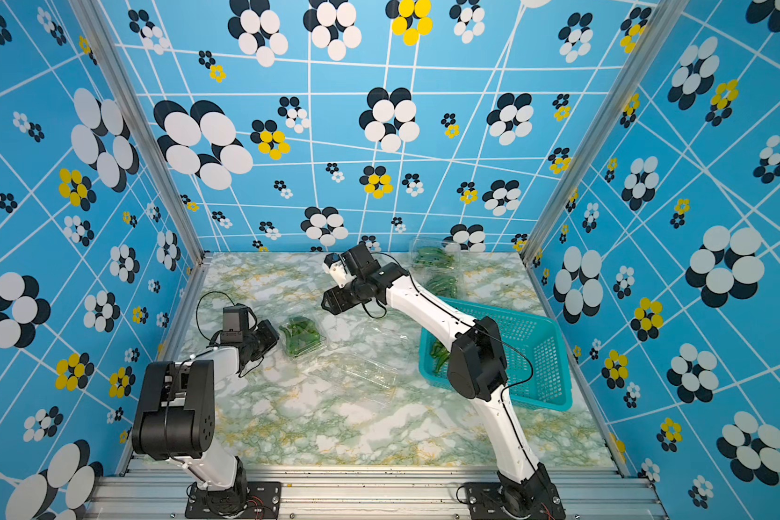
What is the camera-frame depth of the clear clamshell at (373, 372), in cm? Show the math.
Edge pixels: (347, 359), (399, 384)
Actual span ≈ 15.8 cm
Span in pixels = √((399 − 347)² + (384 − 359)²) = 58 px
Focal length ≈ 340 px
Depth = focal length × actual span ÷ span in pixels = 340 × 15.8 ÷ 58 = 92.6 cm
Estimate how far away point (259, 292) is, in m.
1.128
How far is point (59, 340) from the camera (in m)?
0.667
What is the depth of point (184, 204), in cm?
109.9
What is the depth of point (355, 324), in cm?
104.5
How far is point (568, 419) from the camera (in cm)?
86.6
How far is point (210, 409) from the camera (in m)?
0.507
